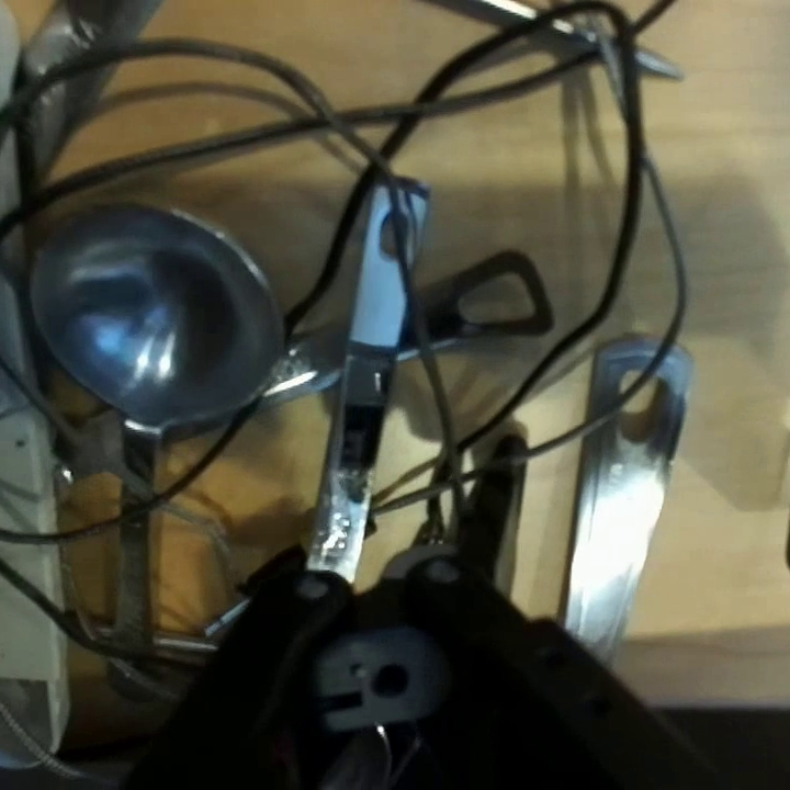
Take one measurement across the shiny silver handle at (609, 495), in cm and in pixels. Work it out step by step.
Real span: about 2.0 cm
Opposite edges: (577, 490), (662, 504)
Span in pixels = sqrt((662 - 577)^2 + (504 - 490)^2) = 86 px
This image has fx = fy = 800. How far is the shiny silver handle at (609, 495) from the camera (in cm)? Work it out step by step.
Depth = focal length * real span / span in pixels = 800 * 2.0 / 86 = 18.6 cm
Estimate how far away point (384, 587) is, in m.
0.12
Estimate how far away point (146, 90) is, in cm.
14.0
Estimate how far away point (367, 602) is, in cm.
11.7
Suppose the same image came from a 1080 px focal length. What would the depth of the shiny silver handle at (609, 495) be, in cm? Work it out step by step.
Depth = focal length * real span / span in pixels = 1080 * 2.0 / 86 = 25.1 cm
